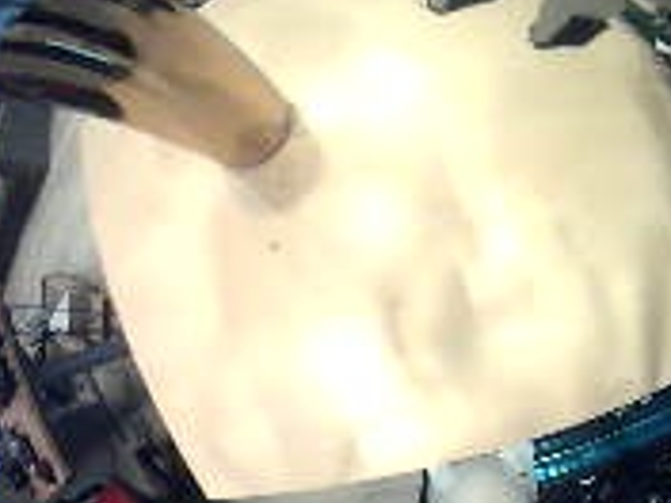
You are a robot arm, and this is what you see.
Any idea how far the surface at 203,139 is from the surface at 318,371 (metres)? approximately 0.252 metres
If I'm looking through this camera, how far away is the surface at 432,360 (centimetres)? approximately 25.8 centimetres
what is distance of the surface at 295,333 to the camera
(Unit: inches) approximately 11.8 inches
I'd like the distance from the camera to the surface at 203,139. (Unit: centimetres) approximately 24.1 centimetres
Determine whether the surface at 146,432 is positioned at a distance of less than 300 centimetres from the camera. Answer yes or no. yes
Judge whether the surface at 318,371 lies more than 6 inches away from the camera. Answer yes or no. yes
